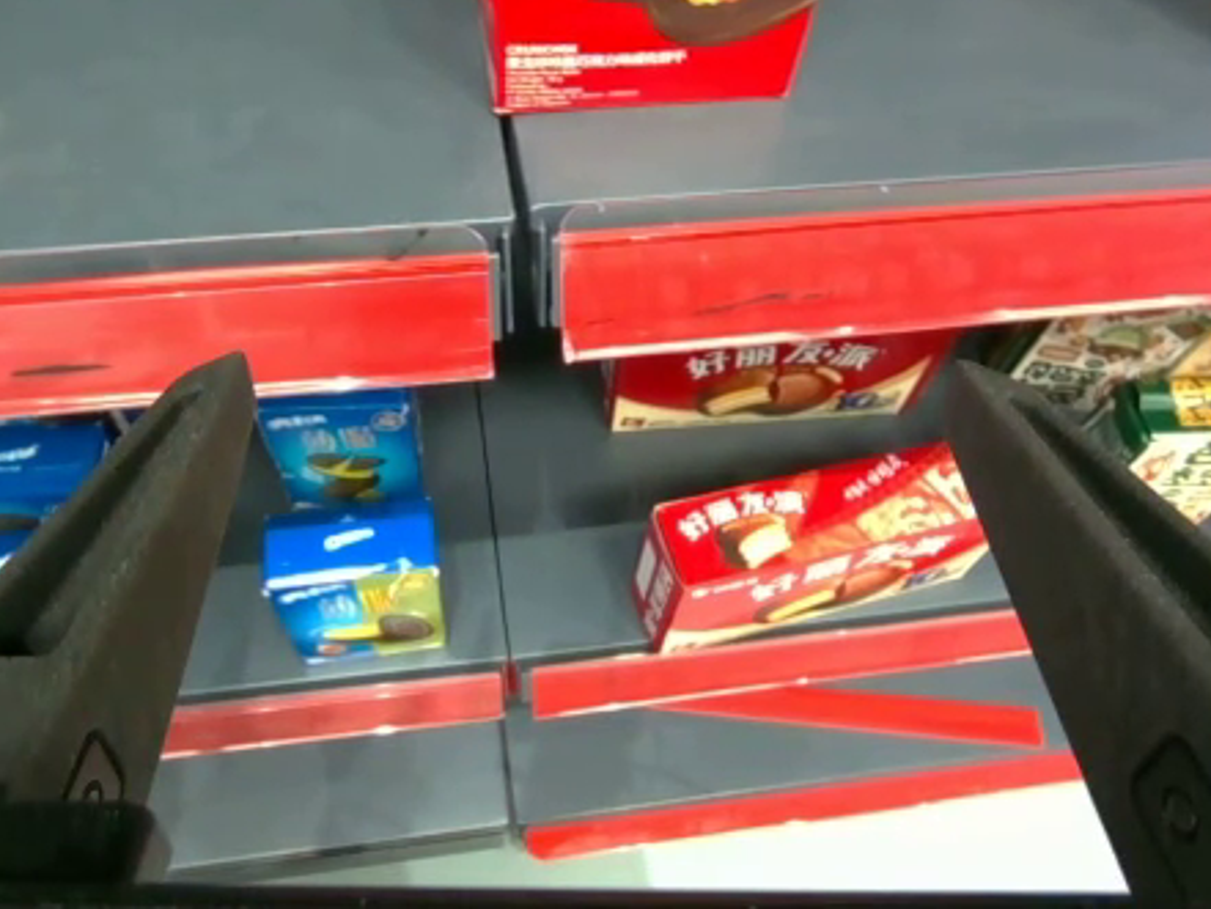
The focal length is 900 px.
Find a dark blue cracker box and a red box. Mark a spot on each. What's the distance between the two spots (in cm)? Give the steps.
Dark blue cracker box: at (352, 561), depth ≈ 53.1 cm
Red box: at (783, 550), depth ≈ 57.1 cm
Gap in the image plane ≈ 26.6 cm
Depth gap = 57.1 - 53.1 = 4.0 cm
Distance = √(gap in the image plane² + depth gap²) = √(26.6² + 4.0²) = 26.9 cm
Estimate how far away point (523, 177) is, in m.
0.275
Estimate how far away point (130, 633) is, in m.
0.086
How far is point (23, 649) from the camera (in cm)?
8.1
